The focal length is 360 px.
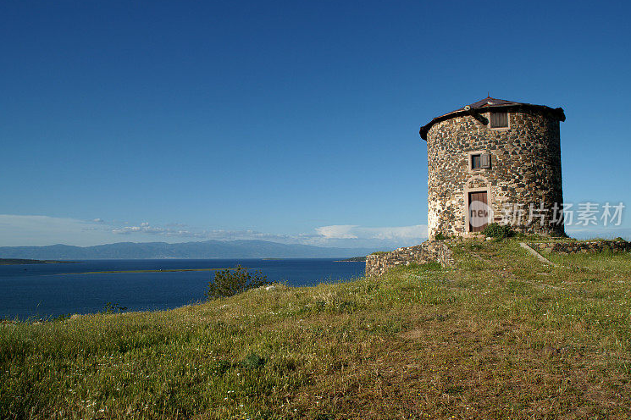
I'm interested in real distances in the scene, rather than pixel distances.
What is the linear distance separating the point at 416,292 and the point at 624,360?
20.6ft

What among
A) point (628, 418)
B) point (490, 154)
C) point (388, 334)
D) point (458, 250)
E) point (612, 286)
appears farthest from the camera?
point (490, 154)

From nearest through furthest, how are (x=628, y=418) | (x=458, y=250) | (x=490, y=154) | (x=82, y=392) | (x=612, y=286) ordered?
1. (x=628, y=418)
2. (x=82, y=392)
3. (x=612, y=286)
4. (x=458, y=250)
5. (x=490, y=154)

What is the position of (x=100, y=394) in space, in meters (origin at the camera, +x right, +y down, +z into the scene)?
(-3.29, 2.82, 5.48)

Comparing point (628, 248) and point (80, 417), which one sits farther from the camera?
point (628, 248)

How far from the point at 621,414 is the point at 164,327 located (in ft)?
31.6

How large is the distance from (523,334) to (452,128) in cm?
2031

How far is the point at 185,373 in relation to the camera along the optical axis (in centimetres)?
633

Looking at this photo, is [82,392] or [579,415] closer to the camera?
[579,415]

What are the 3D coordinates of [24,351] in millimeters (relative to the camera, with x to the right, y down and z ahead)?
(-5827, 2844, 7188)

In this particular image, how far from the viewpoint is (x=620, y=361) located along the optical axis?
19.9 ft

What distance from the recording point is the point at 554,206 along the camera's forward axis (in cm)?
2426

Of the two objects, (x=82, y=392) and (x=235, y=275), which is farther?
(x=235, y=275)

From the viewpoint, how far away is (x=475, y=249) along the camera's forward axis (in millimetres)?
20046

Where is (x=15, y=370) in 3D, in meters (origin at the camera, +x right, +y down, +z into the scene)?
(-5.12, 2.75, 6.13)

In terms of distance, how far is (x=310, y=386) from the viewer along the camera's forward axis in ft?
19.2

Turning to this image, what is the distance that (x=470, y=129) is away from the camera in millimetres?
24452

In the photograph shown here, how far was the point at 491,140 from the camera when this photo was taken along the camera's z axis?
939 inches

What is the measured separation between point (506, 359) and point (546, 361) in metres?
0.63

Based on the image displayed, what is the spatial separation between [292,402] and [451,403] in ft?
7.61

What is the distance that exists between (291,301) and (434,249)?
12.3m

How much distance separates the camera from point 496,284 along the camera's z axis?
12.8 metres

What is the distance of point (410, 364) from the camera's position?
21.2ft
